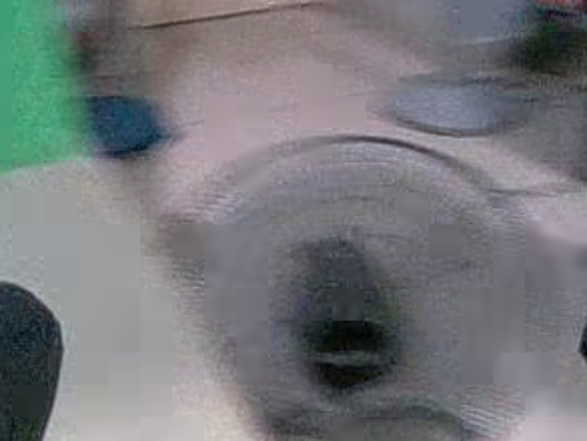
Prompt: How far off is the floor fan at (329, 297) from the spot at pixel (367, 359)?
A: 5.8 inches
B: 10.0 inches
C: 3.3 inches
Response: C

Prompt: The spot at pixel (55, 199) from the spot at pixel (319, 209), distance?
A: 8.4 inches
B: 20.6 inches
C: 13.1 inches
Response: B

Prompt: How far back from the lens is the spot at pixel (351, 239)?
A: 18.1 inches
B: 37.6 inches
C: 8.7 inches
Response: B

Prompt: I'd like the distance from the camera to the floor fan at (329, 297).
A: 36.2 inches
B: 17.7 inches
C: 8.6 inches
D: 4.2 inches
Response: A

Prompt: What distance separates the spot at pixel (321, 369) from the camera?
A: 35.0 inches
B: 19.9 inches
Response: A

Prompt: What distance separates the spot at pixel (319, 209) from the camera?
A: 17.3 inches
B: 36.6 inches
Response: B

